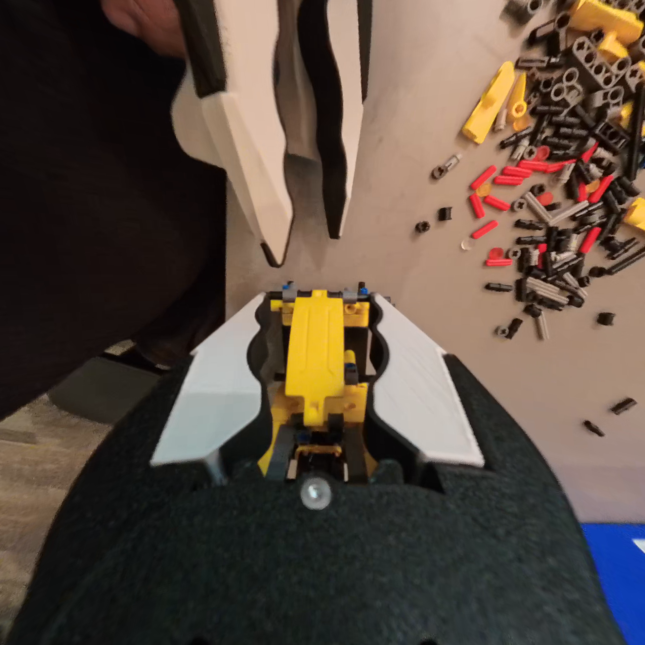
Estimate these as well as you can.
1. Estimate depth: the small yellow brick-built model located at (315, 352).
0.119 m.
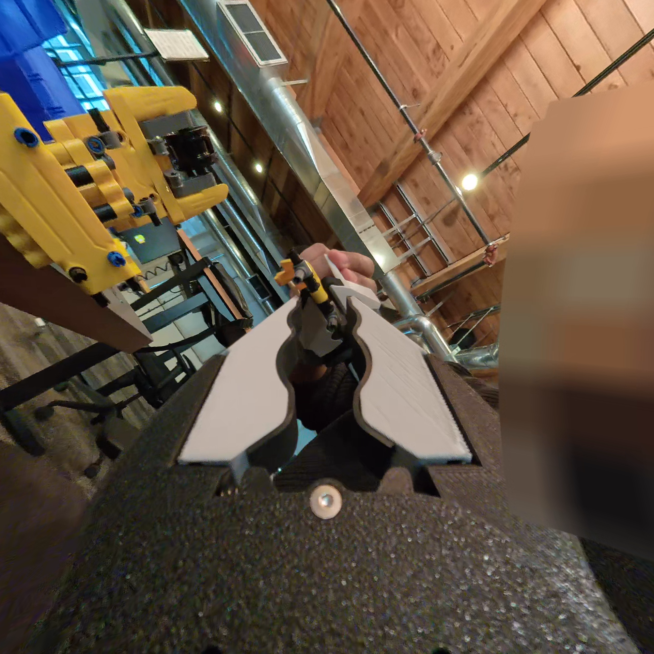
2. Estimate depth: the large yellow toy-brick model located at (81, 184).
0.121 m.
